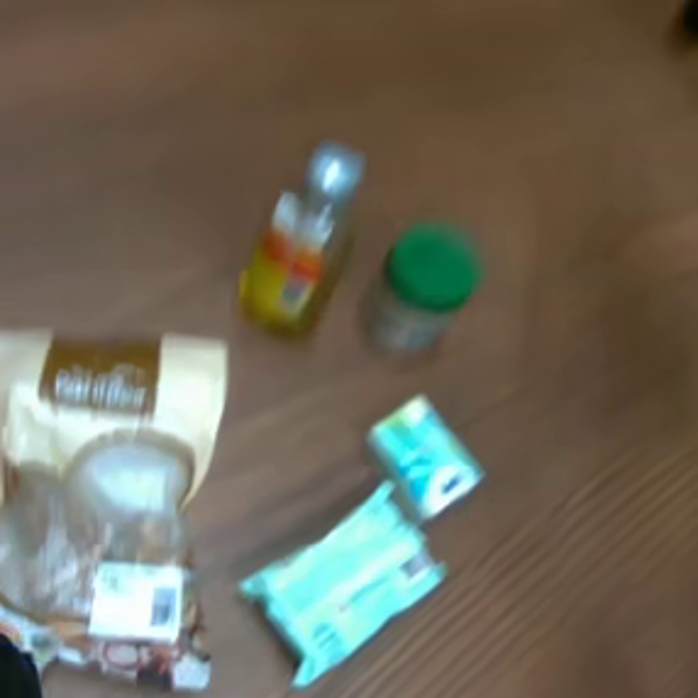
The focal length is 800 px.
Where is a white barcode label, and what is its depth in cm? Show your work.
Location: (135, 608)
Edges: (94, 596), (181, 605)
Span in pixels = sqrt((181 - 94)^2 + (605 - 596)^2) = 87 px
True span: about 4.8 cm
Depth = focal length * true span / span in pixels = 800 * 4.8 / 87 = 44.1 cm
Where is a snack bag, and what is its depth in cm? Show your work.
Location: (98, 408)
Edges: (79, 664), (98, 342)
Span in pixels = sqrt((98 - 79)^2 + (664 - 342)^2) = 323 px
True span: about 20.1 cm
Depth = focal length * true span / span in pixels = 800 * 20.1 / 323 = 49.8 cm
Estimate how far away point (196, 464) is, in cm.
51.7
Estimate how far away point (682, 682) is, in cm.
59.2
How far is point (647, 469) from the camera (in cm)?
66.2
